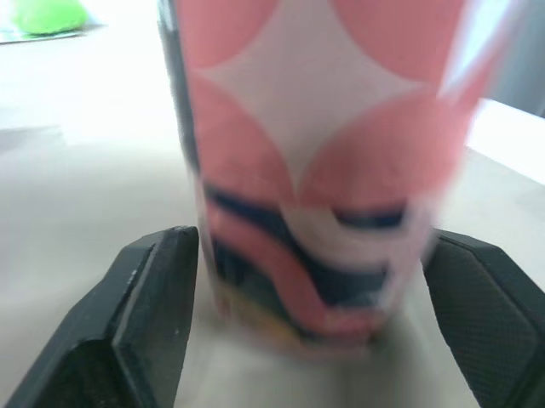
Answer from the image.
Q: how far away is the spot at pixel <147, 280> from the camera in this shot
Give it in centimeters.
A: approx. 6.4 cm
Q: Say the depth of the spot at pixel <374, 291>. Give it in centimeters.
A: approx. 7.8 cm
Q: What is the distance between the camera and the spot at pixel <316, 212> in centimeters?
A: approx. 6.2 cm
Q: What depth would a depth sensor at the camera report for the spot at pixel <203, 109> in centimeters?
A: approx. 6.1 cm
